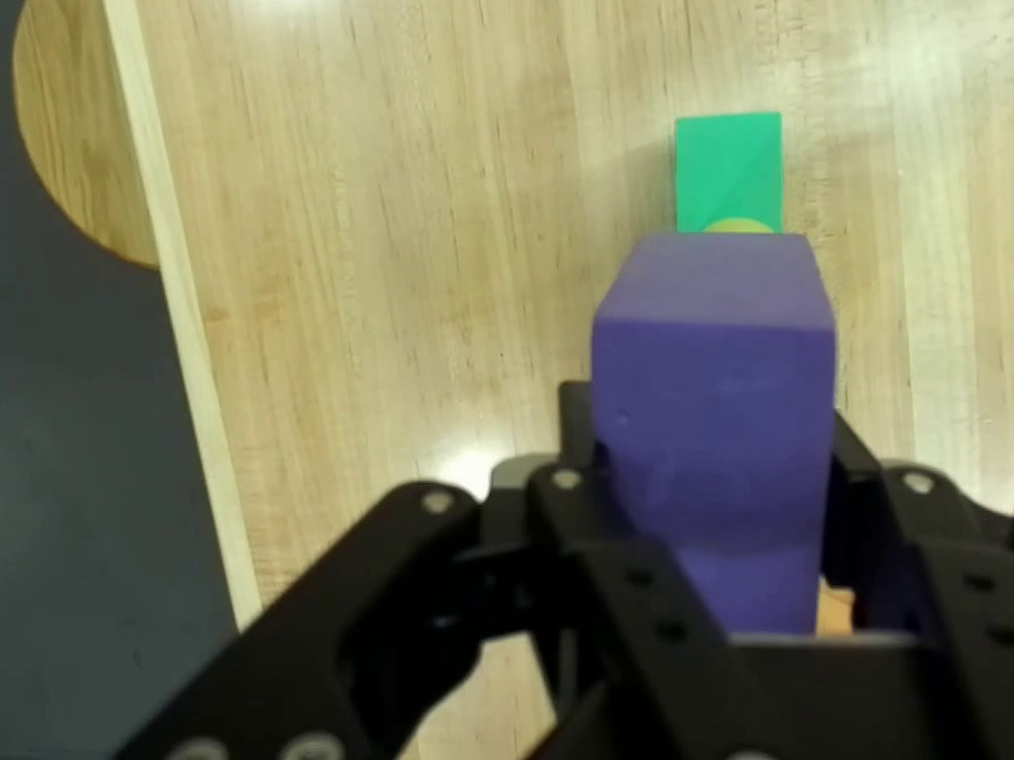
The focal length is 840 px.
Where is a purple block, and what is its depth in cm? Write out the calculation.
Location: (716, 325)
Edges: (596, 433), (831, 433)
Apparent size = 831 − 596 = 235 px
Real size ≈ 3.7 cm
Depth = focal length × real size ÷ apparent size = 840 × 3.7 ÷ 235 = 13.2 cm
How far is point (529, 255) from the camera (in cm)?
40.1
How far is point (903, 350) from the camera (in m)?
0.371
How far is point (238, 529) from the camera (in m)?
0.469
